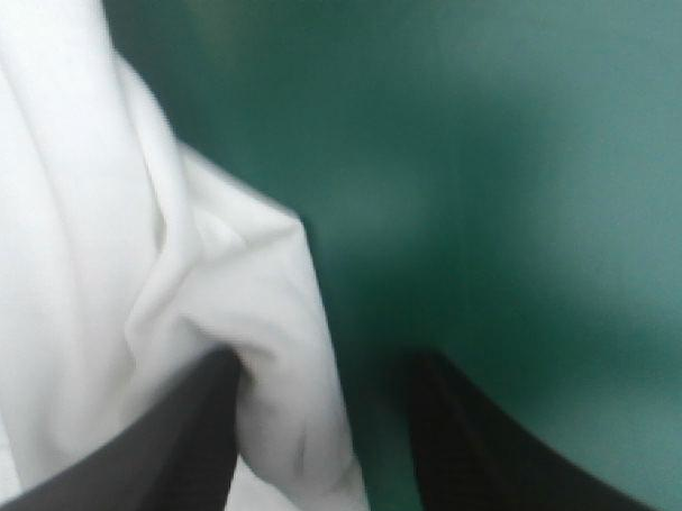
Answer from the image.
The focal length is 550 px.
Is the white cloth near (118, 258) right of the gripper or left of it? Left
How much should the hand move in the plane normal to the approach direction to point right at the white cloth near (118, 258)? Left 44 mm; up 29 mm
